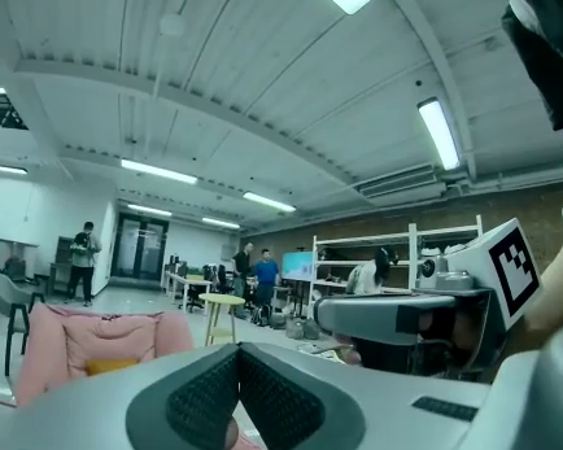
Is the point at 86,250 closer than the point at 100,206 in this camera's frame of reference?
Yes

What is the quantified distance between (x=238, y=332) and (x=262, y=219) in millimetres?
3350

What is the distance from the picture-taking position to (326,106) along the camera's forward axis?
216.5 cm

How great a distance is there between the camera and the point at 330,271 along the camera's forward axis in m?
4.42

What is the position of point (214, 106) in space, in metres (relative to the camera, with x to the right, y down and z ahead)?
(-0.709, -1.382, 2.022)

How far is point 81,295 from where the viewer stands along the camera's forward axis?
8.585 feet

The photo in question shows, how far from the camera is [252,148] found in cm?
295.8

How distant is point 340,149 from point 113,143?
366.3cm

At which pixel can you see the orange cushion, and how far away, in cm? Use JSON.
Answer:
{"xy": [110, 366], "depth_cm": 40.7}

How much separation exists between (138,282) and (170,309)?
1.71 m

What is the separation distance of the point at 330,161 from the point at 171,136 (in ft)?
8.30

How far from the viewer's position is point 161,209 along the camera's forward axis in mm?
4787

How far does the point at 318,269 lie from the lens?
4419 mm

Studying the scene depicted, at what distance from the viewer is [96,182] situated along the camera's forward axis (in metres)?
3.39

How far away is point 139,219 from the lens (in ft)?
15.23

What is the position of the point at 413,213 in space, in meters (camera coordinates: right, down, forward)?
(2.601, -0.266, 3.699)

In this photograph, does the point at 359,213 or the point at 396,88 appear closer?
the point at 396,88

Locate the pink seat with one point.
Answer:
[57, 344]

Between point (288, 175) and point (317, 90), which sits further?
point (288, 175)
